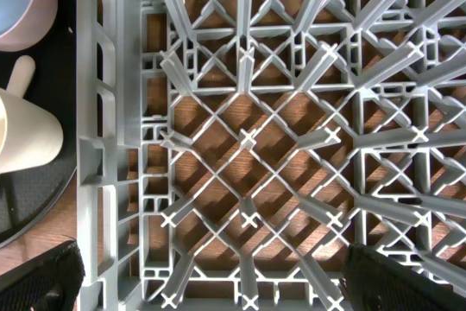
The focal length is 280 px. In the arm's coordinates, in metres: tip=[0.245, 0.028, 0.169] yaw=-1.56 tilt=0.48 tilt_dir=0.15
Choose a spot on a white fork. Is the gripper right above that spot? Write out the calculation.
White fork: at (24, 65)
Spot straight below the gripper: (227, 199)
Offset right in the picture ≈ -0.208 m
Offset up in the picture ≈ 0.133 m
Picture right, in the arm's axes = (cos(yaw), sin(yaw)) = (cos(-1.56), sin(-1.56)) = (0.011, -1.000)
Picture up, in the arm's axes = (-sin(yaw), cos(yaw)) = (1.000, 0.011)
Move = offset right · picture right + offset up · picture up = -0.208 · (0.011, -1.000) + 0.133 · (1.000, 0.011) = (0.131, 0.209) m
New position = tip + move = (0.245, 0.028) + (0.131, 0.209) = (0.376, 0.237) m
Distance to move = √(0.131² + 0.209²) = 0.247 m
Lined up (within 0.02 m)? 0.247 ≥ 0.02, so no
